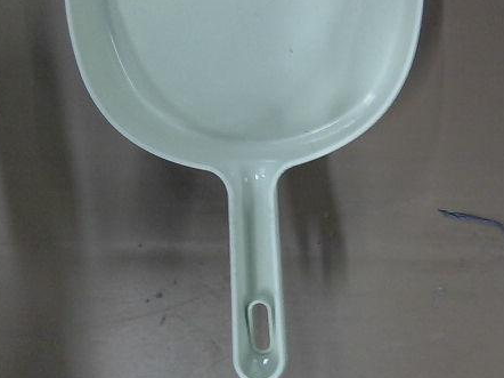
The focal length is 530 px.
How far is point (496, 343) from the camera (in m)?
0.40
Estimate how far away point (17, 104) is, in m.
0.39
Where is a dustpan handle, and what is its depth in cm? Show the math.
Location: (257, 296)
Edge pixels: (231, 275), (281, 273)
Size in the image = sqrt((281 - 231)**2 + (275 - 273)**2) = 50 px
Physical size ~ 3.0 cm
Distance from the camera = focal length * physical size / size in the image = 530 * 3.0 / 50 = 31.8 cm
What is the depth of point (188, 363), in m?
0.41
